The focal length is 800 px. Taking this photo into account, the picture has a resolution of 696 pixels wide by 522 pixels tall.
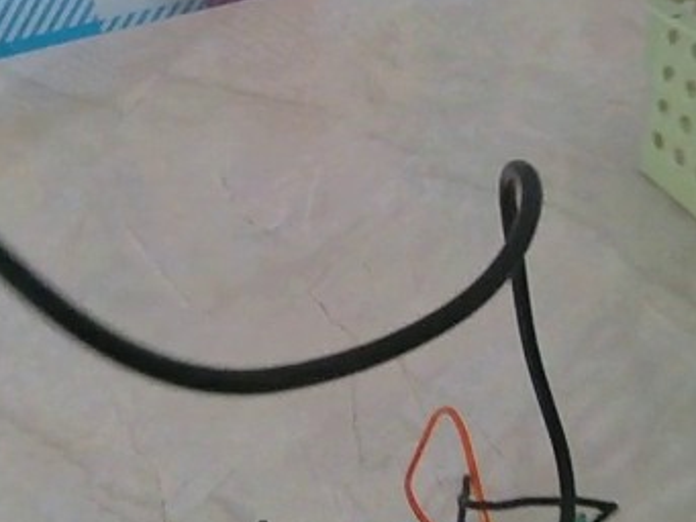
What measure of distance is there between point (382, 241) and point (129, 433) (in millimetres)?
139

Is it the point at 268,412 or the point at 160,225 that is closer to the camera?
the point at 268,412

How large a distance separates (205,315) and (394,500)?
11.8cm

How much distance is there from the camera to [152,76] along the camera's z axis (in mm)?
508

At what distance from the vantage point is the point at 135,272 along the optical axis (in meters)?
0.35

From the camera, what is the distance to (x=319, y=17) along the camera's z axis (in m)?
0.56

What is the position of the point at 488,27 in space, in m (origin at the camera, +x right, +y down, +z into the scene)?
(0.086, -0.144, 0.518)

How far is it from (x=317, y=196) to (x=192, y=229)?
0.06m

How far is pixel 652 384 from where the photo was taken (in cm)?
28.2

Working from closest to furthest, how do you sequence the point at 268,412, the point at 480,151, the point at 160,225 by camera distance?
the point at 268,412 → the point at 160,225 → the point at 480,151

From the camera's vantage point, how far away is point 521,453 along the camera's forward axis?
0.26 m

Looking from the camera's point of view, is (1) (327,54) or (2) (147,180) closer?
(2) (147,180)

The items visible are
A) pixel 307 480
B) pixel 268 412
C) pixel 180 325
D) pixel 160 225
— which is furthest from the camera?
pixel 160 225

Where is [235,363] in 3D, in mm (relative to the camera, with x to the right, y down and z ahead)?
(-43, 39, 303)

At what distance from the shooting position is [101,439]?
279 mm

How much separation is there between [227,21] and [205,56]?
0.06m

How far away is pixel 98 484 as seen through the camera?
0.26 m

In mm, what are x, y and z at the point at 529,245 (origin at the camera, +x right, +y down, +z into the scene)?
(72, -6, 330)

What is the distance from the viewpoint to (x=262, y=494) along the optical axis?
257 mm

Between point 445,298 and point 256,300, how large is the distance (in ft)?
0.25

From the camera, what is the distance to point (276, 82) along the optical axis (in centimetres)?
48.4

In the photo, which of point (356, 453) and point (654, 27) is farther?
point (654, 27)

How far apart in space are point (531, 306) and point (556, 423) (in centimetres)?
5.8
